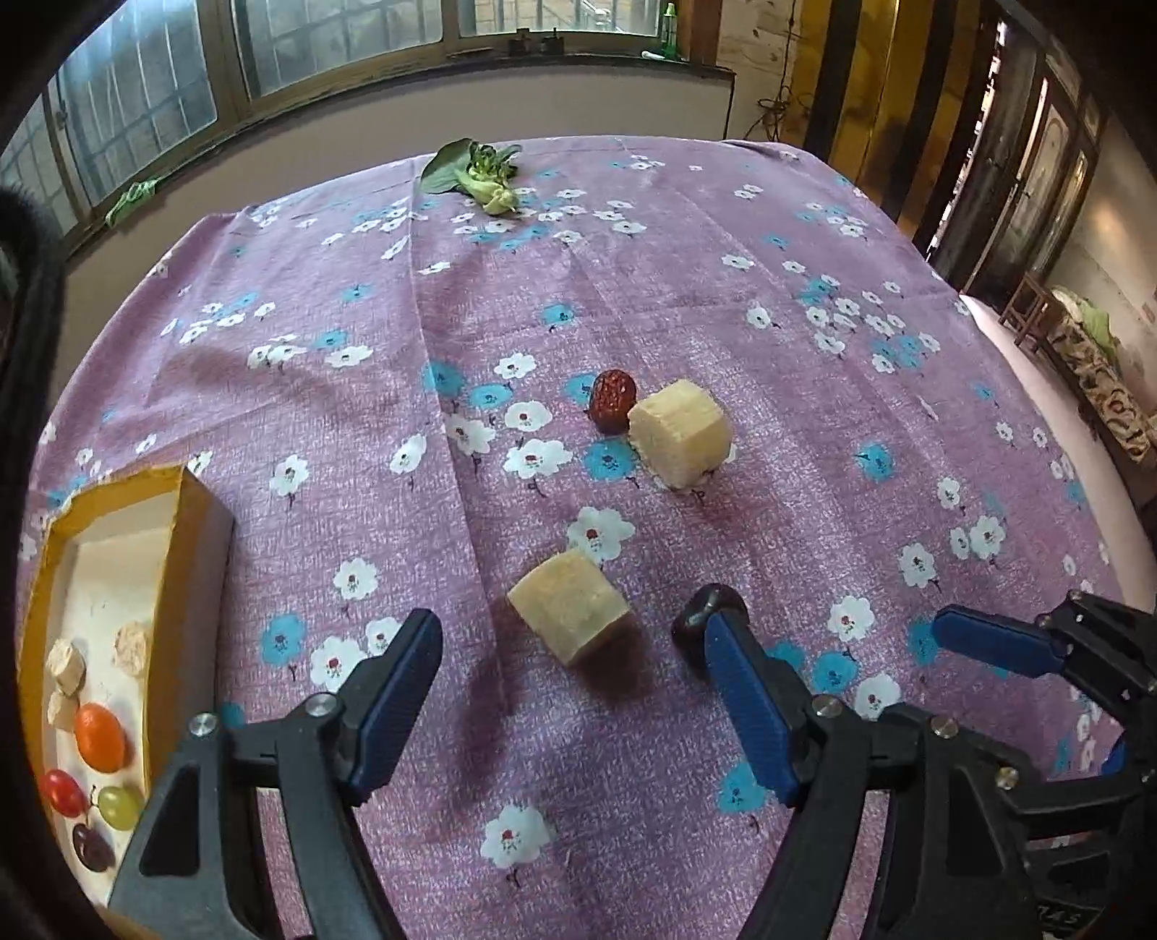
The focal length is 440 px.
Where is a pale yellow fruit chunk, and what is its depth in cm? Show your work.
Position in the image: (564, 599)
Edge pixels: (537, 566), (602, 643)
Apparent size = sqrt((602 - 537)**2 + (643 - 566)**2) = 101 px
Physical size ~ 3.1 cm
Distance = focal length * physical size / apparent size = 440 * 3.1 / 101 = 13.5 cm
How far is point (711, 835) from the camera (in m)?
0.11
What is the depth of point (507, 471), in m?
0.18
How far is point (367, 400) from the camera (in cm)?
19.9
